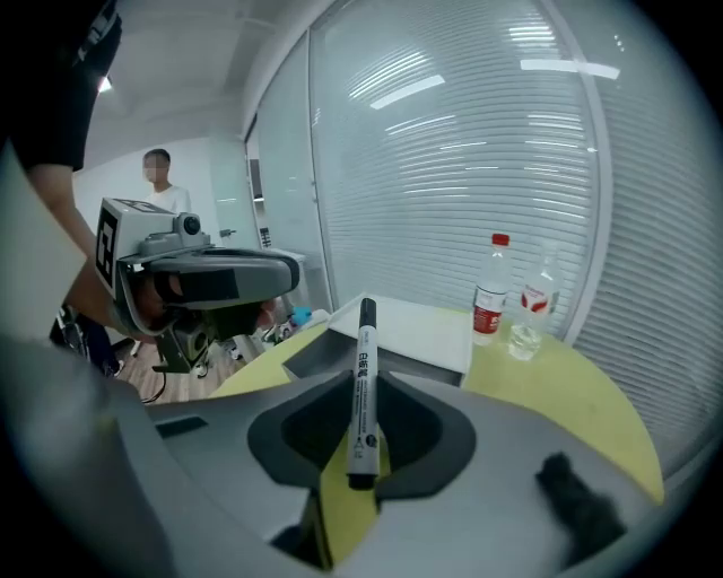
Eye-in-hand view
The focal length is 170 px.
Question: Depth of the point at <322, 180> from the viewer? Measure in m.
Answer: Approximately 0.818 metres

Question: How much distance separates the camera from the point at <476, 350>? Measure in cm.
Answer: Approximately 32.1 centimetres

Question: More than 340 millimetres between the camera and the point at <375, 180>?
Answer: Yes

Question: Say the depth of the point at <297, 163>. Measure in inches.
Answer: Approximately 36.7 inches

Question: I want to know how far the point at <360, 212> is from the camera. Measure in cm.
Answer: Approximately 71.2 centimetres

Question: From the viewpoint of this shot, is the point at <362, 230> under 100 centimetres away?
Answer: Yes

